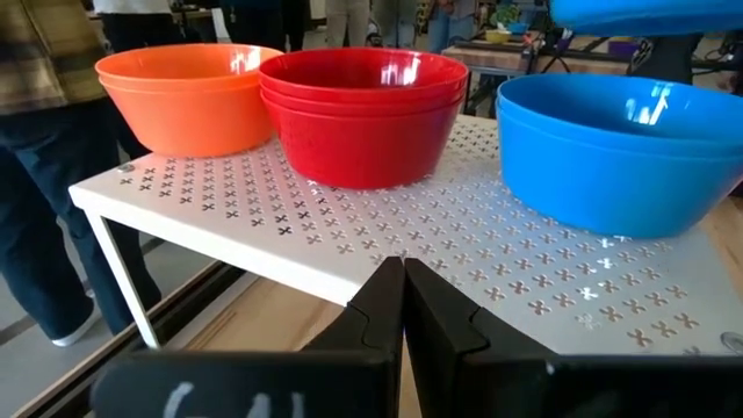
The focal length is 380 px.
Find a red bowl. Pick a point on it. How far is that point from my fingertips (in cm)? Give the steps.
Where the fingertips would meet: pixel (409, 278), depth: about 11.0 cm
Red bowl: pixel (354, 152), depth: about 19.6 cm
Ahead = object depth - fingertip depth = 19.6 - 11.0 = 8.6 cm
Right of the fingertips: about -2.0 cm
Down from the fingertips: about -5.0 cm
Distance = sqrt(ahead^2 + right^2 + down^2) = sqrt(8.6^2 + (-2.0)^2 + (-5.0)^2) = 10.1 cm
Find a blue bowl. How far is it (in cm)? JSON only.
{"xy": [615, 192], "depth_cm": 15.6}
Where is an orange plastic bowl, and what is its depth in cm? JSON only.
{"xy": [207, 122], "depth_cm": 22.9}
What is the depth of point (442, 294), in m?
0.081
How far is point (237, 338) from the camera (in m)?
0.324
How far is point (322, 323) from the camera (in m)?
0.340
